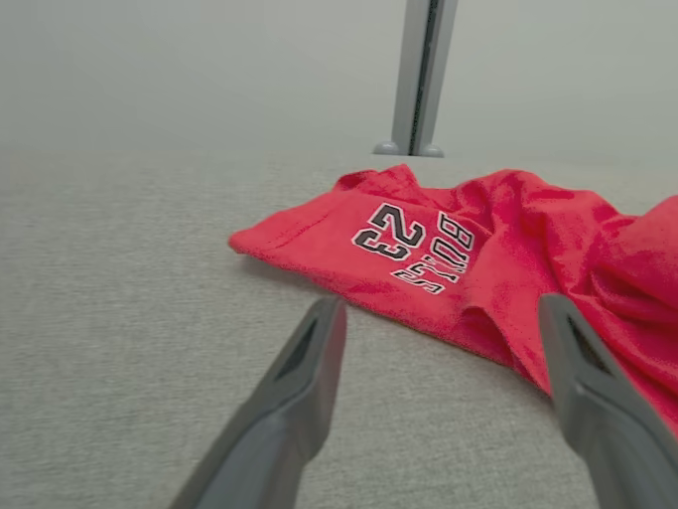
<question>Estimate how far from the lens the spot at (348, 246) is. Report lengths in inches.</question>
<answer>About 10.7 inches.</answer>
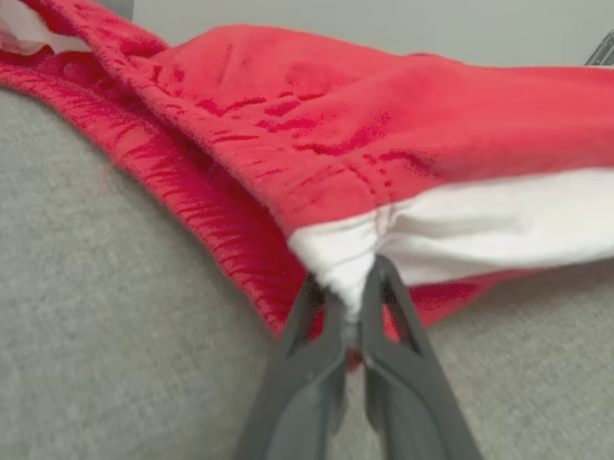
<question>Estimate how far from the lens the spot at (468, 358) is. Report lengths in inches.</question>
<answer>About 5.6 inches.</answer>
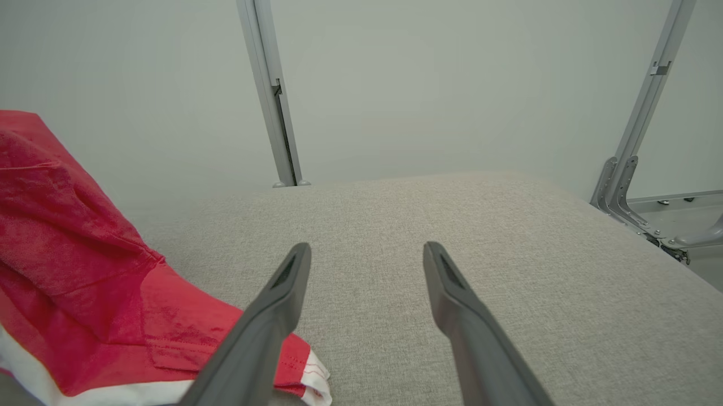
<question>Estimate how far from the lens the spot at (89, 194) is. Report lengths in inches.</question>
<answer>About 7.5 inches.</answer>
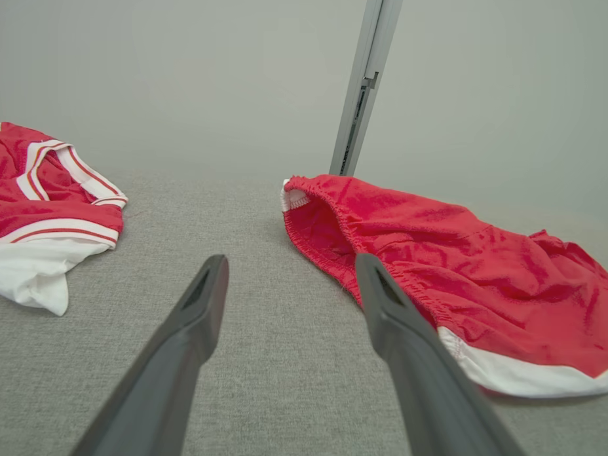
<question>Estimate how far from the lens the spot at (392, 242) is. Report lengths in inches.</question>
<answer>About 10.7 inches.</answer>
